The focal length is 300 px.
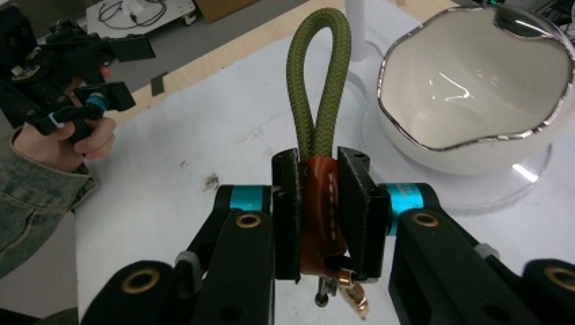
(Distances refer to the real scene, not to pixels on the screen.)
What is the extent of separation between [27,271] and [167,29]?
1.42 m

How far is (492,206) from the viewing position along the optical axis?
240 mm

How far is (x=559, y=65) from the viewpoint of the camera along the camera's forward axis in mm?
191

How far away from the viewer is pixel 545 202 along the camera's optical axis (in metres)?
0.24

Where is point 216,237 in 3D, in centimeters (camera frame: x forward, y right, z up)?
(7.4, -1.8, -1.9)

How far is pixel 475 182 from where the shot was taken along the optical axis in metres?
0.25

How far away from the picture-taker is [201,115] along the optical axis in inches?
15.43

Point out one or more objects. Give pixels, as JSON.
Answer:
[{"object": "brass clasp", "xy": [351, 295]}]

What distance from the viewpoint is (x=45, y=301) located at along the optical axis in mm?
1048

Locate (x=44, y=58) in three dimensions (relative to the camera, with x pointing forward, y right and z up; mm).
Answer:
(267, -222, 94)

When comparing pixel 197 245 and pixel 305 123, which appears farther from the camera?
pixel 305 123

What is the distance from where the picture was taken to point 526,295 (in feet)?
0.18

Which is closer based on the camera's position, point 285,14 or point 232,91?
point 232,91

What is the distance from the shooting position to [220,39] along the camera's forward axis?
1.60 m

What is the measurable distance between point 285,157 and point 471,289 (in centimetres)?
6.1

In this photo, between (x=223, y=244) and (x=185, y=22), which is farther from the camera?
(x=185, y=22)

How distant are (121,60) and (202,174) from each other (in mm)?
146

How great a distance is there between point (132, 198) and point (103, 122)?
0.09 metres
